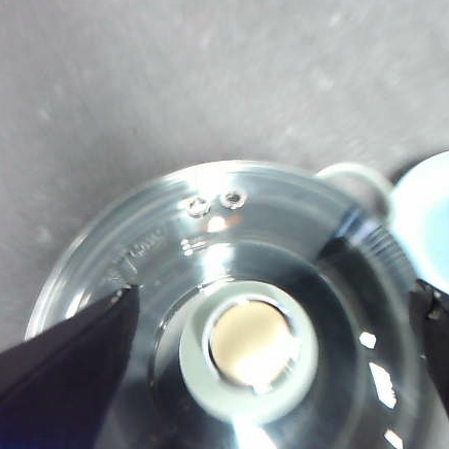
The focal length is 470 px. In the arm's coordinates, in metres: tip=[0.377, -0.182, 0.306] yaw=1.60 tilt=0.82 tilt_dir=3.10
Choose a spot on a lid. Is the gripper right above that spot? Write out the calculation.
Lid: at (274, 341)
Where the gripper would land: (261, 354)
Offset right in the picture ≈ 0.006 m
Offset up in the picture ≈ 0.006 m
Picture right, in the arm's axes = (cos(yaw), sin(yaw)) = (cos(1.60), sin(1.60)) = (-0.029, 1.000)
Picture up, in the arm's axes = (-sin(yaw), cos(yaw)) = (-1.000, -0.029)
Move = offset right × picture right + offset up × picture up = 0.006 × (-0.029, 1.000) + 0.006 × (-1.000, -0.029) = (-0.006, 0.006) m
Goal = tip + move = (0.377, -0.182) + (-0.006, 0.006) = (0.371, -0.176) m
Distance to move = √((-0.006)² + 0.006²) = 0.008 m
Lined up (within 0.02 m)? 0.008 < 0.02, so yes
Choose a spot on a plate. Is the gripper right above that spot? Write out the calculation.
Plate: at (435, 199)
Where the gripper would land: (261, 354)
Offset right in the picture ≈ 0.178 m
Offset up in the picture ≈ 0.176 m
Picture right, in the arm's axes = (cos(yaw), sin(yaw)) = (cos(1.60), sin(1.60)) = (-0.029, 1.000)
Picture up, in the arm's axes = (-sin(yaw), cos(yaw)) = (-1.000, -0.029)
Move = offset right × picture right + offset up × picture up = 0.178 × (-0.029, 1.000) + 0.176 × (-1.000, -0.029) = (-0.181, 0.173) m
Goal = tip + move = (0.377, -0.182) + (-0.181, 0.173) = (0.196, -0.009) m
Distance to move = √((-0.181)² + 0.173²) = 0.250 m
Lined up (within 0.02 m)? 0.250 ≥ 0.02, so no
